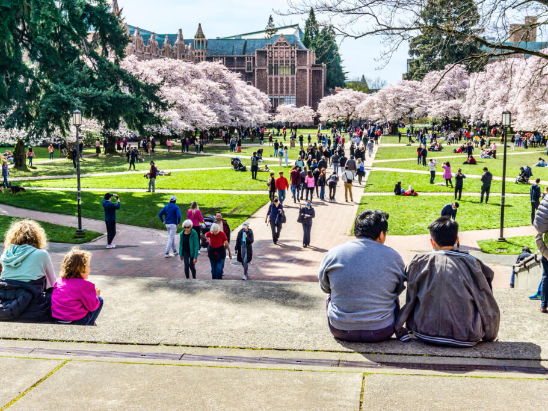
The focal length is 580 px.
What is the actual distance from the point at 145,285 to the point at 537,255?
6.42 meters

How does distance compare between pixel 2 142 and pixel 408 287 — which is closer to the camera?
pixel 408 287

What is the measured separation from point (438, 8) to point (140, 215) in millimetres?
14073

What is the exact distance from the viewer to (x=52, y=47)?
24951 millimetres

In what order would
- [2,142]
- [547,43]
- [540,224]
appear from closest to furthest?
[540,224], [547,43], [2,142]

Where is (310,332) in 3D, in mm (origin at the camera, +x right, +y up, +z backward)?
(347, -1219, -5536)

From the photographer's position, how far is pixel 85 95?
22.4 meters

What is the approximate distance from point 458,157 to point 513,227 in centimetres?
2833

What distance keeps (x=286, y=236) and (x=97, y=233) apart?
6137 millimetres

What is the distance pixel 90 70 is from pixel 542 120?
37.7 m

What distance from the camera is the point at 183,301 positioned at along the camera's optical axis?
7.04 meters

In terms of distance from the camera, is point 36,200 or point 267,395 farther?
point 36,200

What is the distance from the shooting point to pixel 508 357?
15.7ft

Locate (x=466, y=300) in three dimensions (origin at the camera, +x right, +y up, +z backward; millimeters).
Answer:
(1580, -780, -4722)

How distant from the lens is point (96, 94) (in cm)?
2224

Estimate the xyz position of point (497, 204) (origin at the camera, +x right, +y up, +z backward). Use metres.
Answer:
(9.37, 0.05, -24.07)

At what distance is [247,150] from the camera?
57491 mm

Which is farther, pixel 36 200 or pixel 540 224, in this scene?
pixel 36 200

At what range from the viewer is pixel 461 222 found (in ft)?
66.2

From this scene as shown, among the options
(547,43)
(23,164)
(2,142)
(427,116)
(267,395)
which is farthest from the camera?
(427,116)

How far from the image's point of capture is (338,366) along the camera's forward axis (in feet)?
15.4

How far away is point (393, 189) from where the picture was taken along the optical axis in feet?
96.4

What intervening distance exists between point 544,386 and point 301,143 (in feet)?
170
